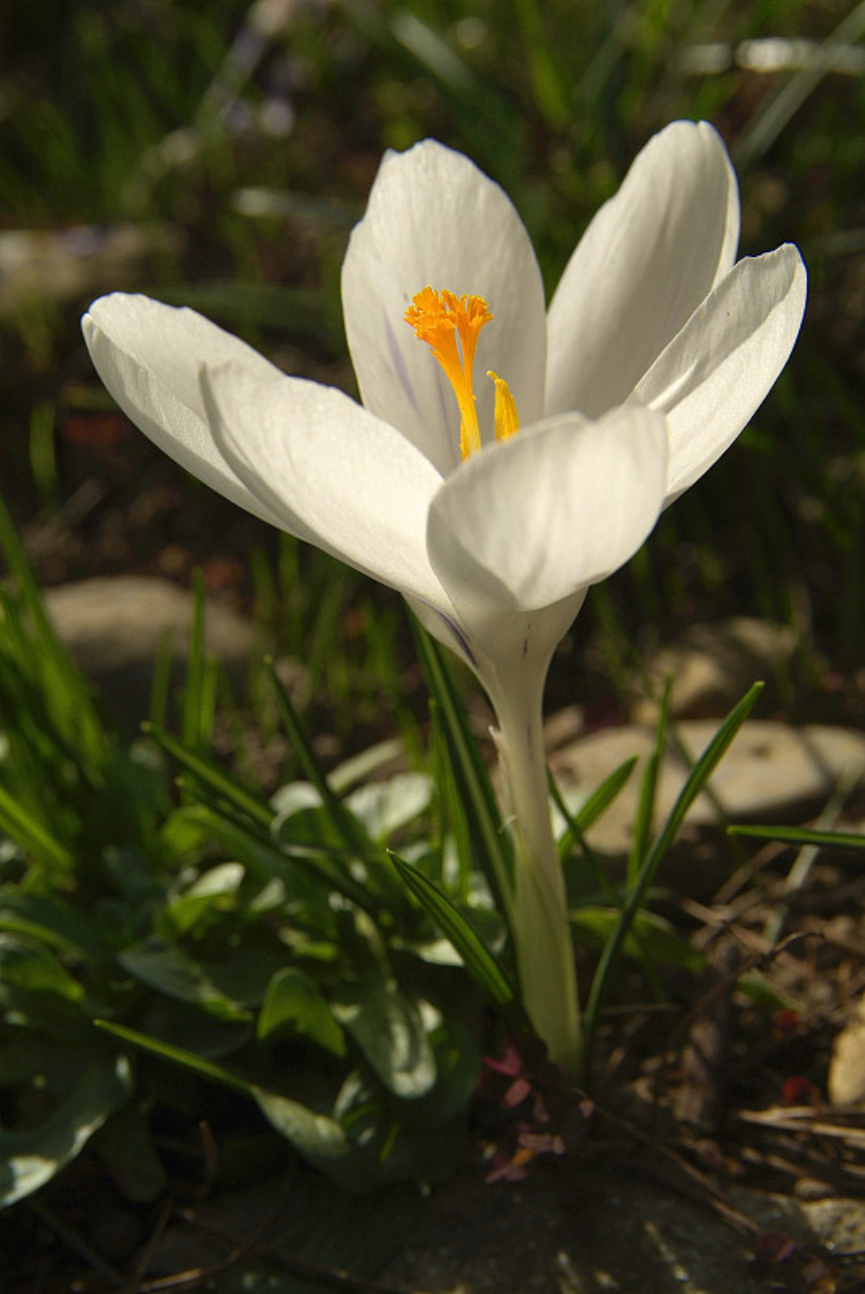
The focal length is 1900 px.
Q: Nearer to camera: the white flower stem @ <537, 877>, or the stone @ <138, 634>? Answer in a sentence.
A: From the camera's viewpoint, the closer of the white flower stem @ <537, 877> and the stone @ <138, 634> is the white flower stem.
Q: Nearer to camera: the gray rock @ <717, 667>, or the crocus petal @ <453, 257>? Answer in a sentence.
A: From the camera's viewpoint, the closer of the gray rock @ <717, 667> and the crocus petal @ <453, 257> is the crocus petal.
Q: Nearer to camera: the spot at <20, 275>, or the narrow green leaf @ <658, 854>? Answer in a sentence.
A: From the camera's viewpoint, the closer of the spot at <20, 275> and the narrow green leaf @ <658, 854> is the narrow green leaf @ <658, 854>.
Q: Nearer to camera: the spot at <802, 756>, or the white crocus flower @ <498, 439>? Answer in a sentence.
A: From the camera's viewpoint, the closer of the spot at <802, 756> and the white crocus flower @ <498, 439> is the white crocus flower @ <498, 439>.
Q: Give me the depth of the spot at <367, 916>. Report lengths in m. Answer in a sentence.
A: The z-distance from the camera to the spot at <367, 916> is 0.264 meters.
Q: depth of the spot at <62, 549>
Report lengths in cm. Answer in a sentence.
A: The spot at <62, 549> appears at a camera distance of 42.0 centimeters.
